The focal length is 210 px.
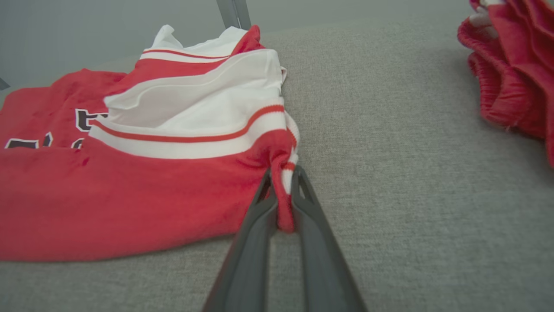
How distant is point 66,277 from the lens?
11.7 centimetres

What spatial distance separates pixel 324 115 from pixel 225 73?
0.08 meters

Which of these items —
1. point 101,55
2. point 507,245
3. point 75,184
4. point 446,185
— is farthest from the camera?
point 101,55

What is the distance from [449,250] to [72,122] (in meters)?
0.30

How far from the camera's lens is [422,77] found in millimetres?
173

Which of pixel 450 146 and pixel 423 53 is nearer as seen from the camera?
pixel 450 146

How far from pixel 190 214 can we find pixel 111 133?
88 mm

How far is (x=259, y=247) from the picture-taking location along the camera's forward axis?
6.5cm

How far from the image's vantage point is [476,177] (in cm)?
11.4

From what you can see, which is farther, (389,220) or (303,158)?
(303,158)

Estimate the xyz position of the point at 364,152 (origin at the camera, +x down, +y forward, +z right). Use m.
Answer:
(-0.002, 0.134, 0.055)

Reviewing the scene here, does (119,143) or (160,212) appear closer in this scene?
(160,212)

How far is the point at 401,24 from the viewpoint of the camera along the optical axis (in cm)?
24.8

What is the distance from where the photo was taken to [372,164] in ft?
0.42

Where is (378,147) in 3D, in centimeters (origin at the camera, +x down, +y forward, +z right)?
(-0.5, 13.5, 6.4)

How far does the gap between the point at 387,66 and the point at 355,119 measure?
0.08 m

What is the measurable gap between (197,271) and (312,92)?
151mm

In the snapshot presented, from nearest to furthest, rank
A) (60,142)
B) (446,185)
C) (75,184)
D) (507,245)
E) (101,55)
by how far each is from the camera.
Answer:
(507,245), (446,185), (75,184), (60,142), (101,55)

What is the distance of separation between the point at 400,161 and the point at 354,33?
0.19m

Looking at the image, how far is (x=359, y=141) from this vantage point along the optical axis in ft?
0.46

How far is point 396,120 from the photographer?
0.15 metres

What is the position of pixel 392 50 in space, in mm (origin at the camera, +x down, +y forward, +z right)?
(-102, 206, 112)

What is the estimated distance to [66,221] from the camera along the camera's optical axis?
0.415 feet
